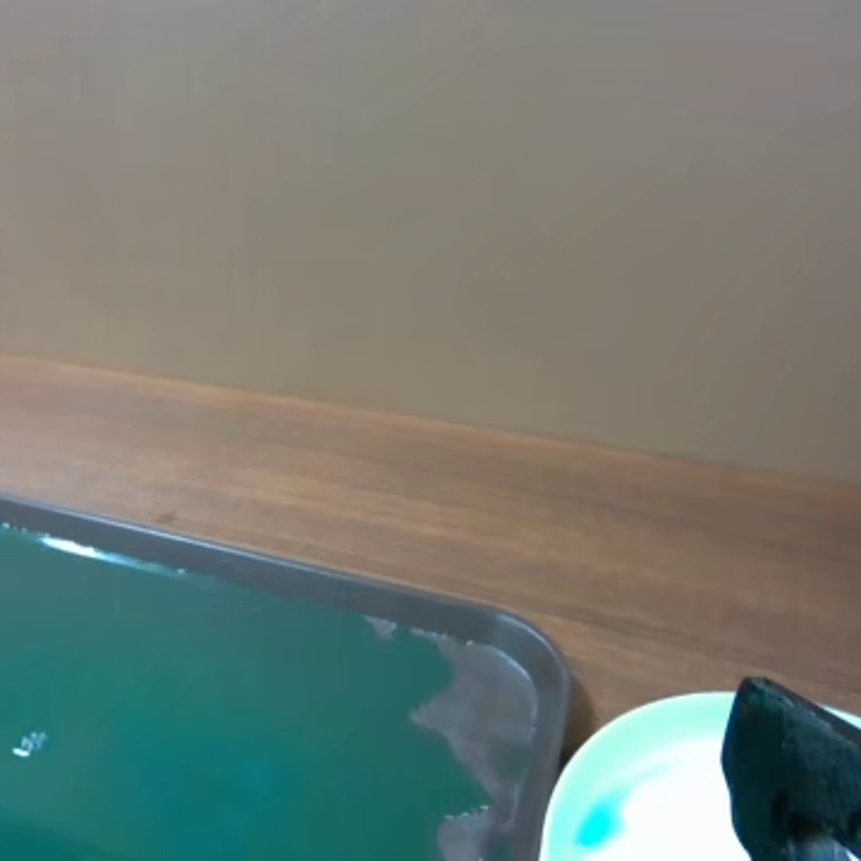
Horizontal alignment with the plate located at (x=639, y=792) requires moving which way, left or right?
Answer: right
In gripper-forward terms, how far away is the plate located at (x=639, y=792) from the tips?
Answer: approximately 5.5 in
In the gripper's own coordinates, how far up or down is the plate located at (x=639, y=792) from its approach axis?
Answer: 7.0 in down
